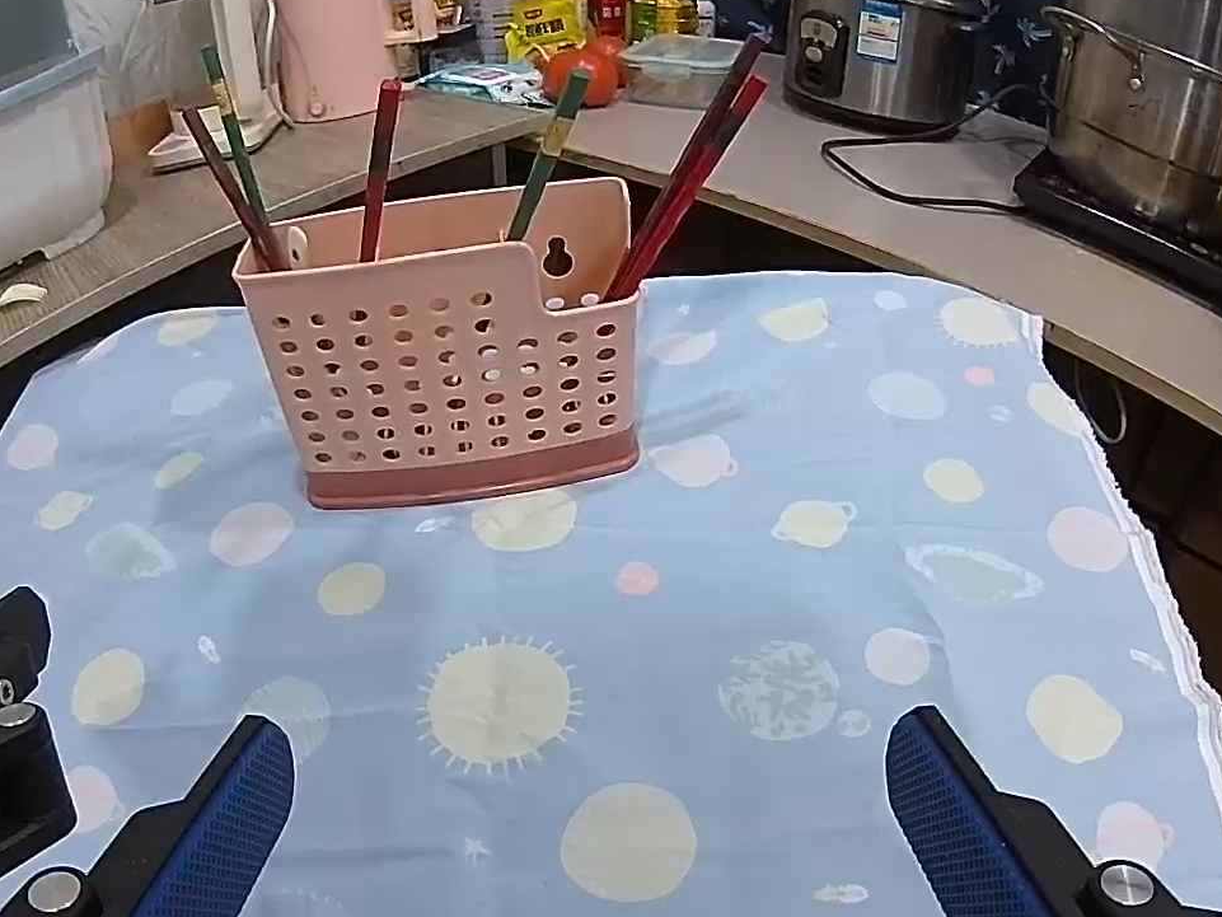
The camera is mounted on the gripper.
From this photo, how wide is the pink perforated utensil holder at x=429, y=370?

~7.1 in

